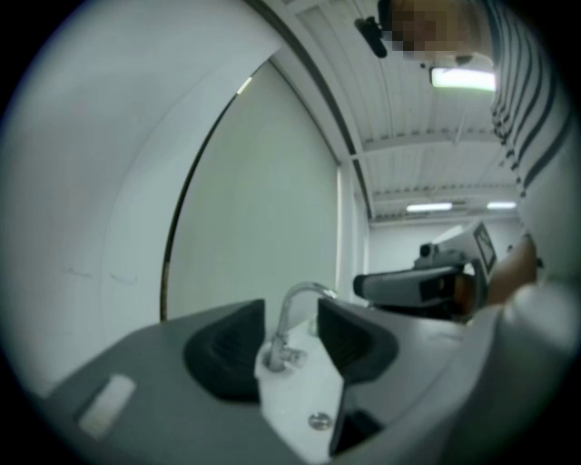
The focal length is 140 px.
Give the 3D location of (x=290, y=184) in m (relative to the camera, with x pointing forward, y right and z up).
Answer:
(0.763, -0.008, 0.278)

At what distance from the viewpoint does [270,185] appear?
24.41 inches

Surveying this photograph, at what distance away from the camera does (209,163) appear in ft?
1.229

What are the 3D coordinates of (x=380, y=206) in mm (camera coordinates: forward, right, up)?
(3402, 2493, 738)

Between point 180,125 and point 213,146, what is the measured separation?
0.796 ft

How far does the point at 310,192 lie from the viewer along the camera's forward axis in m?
0.997

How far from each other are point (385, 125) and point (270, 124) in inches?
68.70

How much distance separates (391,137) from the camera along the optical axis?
57.76 inches

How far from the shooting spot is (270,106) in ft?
2.122

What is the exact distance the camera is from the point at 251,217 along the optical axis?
0.516m

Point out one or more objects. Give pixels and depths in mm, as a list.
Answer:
- chrome faucet [278,351]: 283 mm

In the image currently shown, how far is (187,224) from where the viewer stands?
321mm

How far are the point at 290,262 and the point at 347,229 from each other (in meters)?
1.078

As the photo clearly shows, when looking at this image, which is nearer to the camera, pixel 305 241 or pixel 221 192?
pixel 221 192

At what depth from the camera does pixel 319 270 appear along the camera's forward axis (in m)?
1.040

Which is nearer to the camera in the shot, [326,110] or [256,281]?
[256,281]

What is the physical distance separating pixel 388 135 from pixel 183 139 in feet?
7.757

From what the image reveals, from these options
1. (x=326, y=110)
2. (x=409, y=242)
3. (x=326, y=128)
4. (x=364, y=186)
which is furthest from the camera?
(x=409, y=242)
